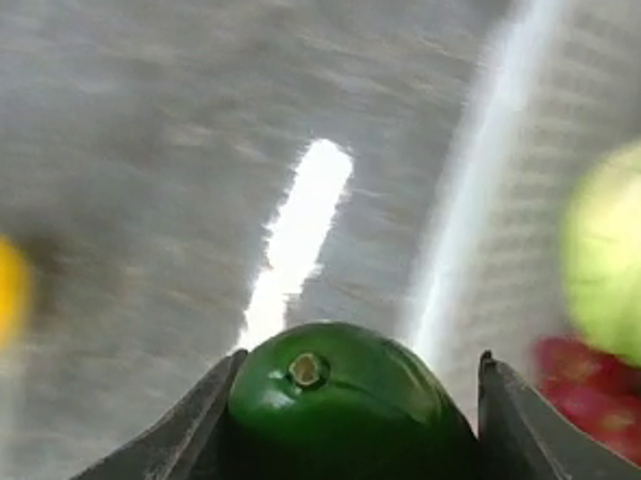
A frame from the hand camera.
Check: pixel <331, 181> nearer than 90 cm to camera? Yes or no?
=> yes
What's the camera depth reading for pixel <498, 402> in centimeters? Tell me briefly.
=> It's 12.6 cm away.
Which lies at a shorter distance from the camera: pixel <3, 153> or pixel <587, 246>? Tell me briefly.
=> Pixel <587, 246>, by the look of it.
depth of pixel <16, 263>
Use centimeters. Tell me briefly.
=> Roughly 45.5 cm from the viewpoint.
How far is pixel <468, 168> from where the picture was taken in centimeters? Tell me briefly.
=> Roughly 28.3 cm.
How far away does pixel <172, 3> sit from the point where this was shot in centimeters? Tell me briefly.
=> 46.0 cm.
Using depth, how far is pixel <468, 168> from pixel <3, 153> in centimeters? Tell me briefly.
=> roughly 31.6 cm
